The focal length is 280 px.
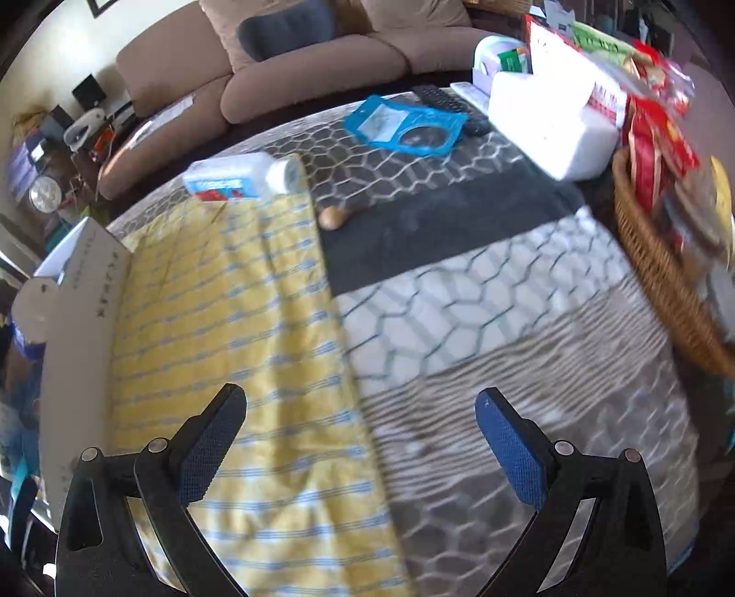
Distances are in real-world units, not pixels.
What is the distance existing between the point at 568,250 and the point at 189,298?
1.314 feet

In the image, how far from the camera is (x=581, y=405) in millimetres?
164

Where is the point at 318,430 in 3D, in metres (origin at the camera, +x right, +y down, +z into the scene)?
(-0.031, 0.092, 0.192)

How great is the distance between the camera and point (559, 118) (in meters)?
0.20

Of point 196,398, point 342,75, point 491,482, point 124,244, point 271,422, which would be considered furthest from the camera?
point 342,75

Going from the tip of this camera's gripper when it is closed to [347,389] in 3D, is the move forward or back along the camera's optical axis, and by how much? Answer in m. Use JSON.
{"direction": "forward", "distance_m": 0.075}

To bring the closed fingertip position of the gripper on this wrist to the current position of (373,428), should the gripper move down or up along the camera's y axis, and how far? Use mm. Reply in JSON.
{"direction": "down", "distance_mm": 52}

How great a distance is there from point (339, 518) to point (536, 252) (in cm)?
28.2

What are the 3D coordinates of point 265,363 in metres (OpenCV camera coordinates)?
(-0.078, 0.049, 0.220)

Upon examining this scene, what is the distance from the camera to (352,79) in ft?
2.26

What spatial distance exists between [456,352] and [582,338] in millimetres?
120

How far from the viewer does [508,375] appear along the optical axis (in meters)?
0.19

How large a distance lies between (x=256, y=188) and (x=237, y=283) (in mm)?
116

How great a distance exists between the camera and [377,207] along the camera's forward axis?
28.3 cm

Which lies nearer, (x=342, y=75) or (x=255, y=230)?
(x=255, y=230)

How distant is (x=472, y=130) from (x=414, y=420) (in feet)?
1.21

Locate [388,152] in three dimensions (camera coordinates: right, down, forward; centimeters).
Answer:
(3.7, -19.6, 32.5)

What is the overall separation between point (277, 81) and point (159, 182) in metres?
0.55

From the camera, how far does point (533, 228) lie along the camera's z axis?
0.24 metres

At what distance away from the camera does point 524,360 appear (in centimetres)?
19.1

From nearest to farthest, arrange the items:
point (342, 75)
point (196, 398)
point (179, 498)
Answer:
point (179, 498)
point (196, 398)
point (342, 75)

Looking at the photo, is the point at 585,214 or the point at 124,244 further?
the point at 124,244

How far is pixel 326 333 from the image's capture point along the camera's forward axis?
8.95 inches

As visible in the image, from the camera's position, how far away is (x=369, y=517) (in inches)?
6.23

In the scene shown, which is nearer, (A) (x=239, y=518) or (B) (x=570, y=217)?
(A) (x=239, y=518)

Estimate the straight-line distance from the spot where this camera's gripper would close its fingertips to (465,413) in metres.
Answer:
0.10

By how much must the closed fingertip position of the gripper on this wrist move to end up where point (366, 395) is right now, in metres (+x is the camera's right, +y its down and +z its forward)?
(0.003, 0.030, 0.073)
